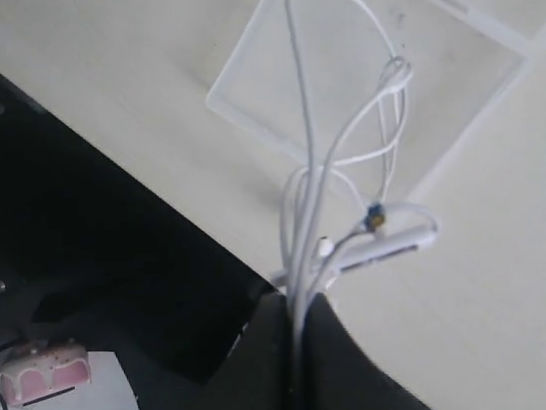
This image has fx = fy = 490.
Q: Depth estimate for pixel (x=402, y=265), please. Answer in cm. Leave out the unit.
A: 24.7
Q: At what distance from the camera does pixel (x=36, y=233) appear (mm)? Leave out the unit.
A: 344
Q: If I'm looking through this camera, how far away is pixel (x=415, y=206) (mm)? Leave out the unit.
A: 233
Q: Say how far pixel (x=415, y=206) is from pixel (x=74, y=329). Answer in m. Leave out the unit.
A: 0.319
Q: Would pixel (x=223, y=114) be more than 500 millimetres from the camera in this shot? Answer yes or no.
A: No
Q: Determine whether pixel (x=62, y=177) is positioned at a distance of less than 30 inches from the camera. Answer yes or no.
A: Yes
